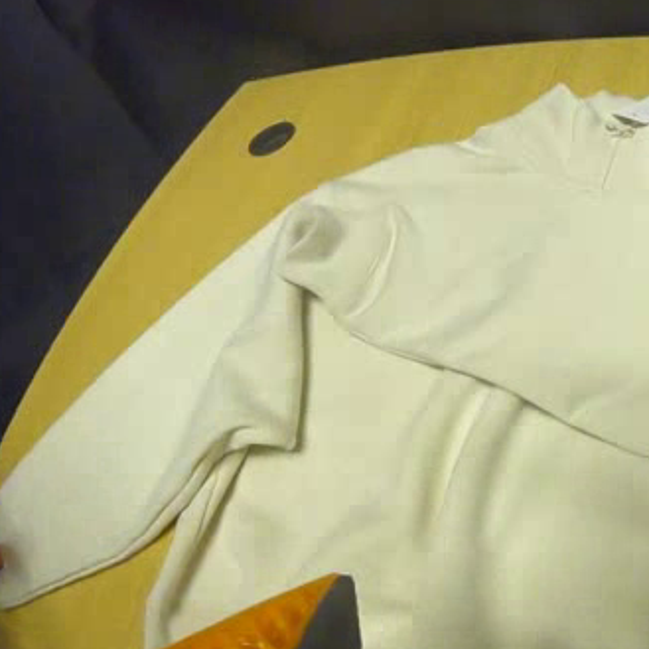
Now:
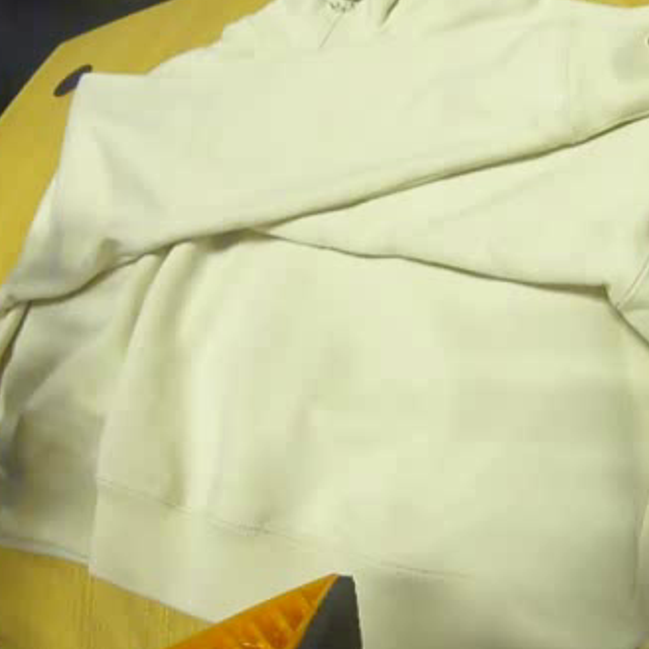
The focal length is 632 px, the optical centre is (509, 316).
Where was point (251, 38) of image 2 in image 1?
[513, 147]
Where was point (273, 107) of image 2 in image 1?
[567, 250]
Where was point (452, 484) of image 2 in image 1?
out of view
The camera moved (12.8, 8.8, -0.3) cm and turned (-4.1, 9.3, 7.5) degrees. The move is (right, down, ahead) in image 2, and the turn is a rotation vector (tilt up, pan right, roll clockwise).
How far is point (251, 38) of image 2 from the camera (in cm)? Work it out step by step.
Same point in image 1: (513, 147)
Lens distortion: too large to triangulate
Depth by eye ≈ 47.2 cm
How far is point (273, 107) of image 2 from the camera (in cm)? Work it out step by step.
Same point in image 1: (567, 250)
Lens distortion: too large to triangulate
Depth by eye ≈ 39.7 cm
